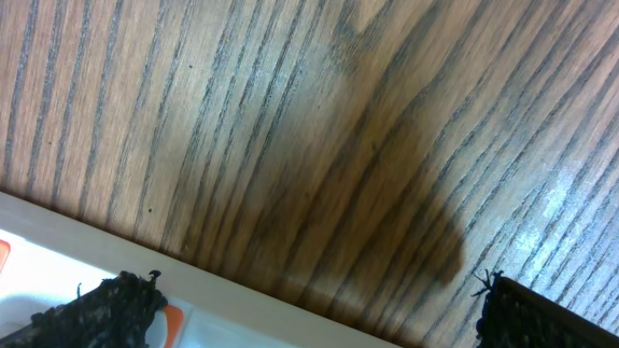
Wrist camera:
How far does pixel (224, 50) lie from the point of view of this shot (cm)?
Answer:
10.1
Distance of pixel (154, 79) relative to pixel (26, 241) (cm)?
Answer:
6.1
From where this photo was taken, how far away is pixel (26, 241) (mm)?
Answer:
105
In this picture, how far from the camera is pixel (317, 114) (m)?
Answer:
0.102
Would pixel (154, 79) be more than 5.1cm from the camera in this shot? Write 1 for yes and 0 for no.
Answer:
1
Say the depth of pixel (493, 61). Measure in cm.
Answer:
9.2
